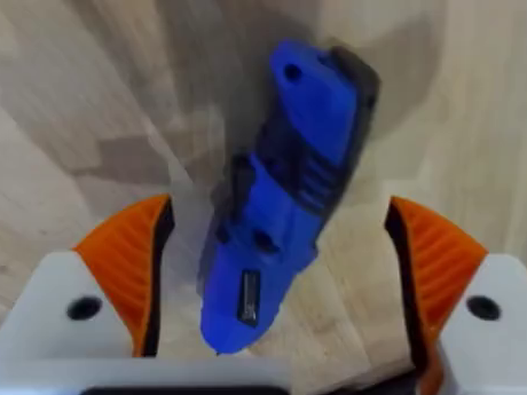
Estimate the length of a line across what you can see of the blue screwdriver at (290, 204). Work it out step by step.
True size ≈ 4.9 cm
Opposite edges: (231, 183), (329, 218)
Size in pixels = sqrt((329 - 231)^2 + (218 - 183)^2) = 104 px
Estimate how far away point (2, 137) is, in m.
0.178
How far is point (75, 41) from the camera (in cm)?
15.8
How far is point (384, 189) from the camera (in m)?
0.263
